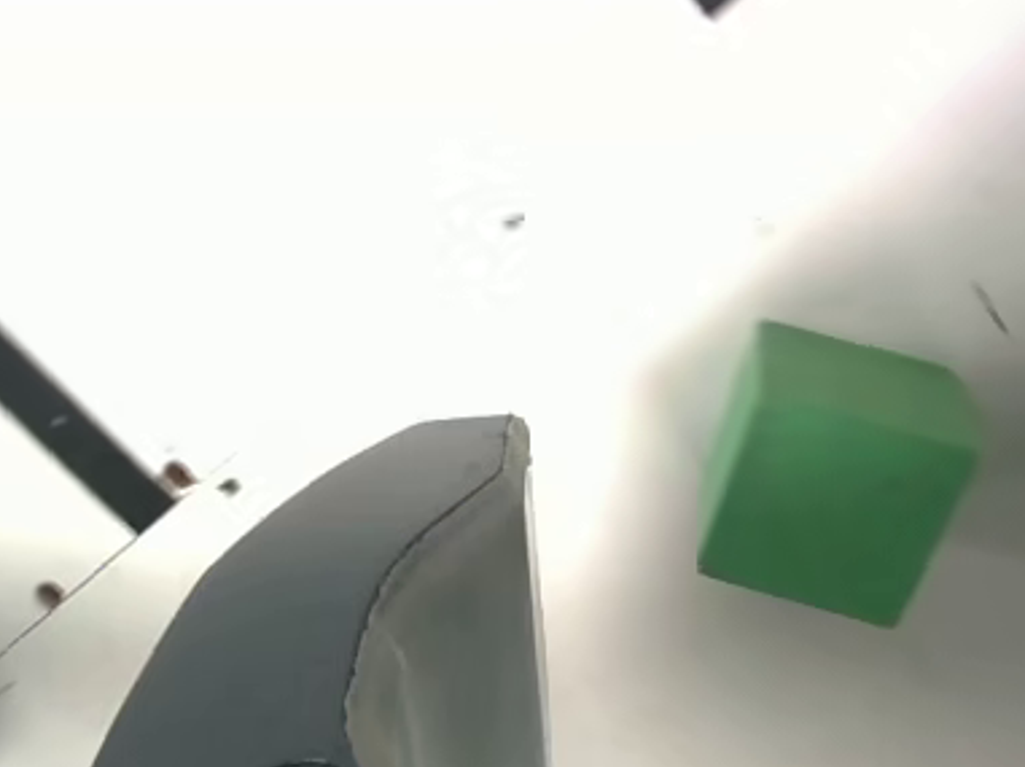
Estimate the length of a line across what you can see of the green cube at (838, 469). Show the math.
True span ≈ 5.3 cm
Edge pixels: (799, 602), (875, 349)
Span in the image = √((875 - 799)² + (602 - 349)²) = 264 px
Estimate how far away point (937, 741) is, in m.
0.256
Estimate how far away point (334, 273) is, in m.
0.230
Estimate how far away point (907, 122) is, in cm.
19.1
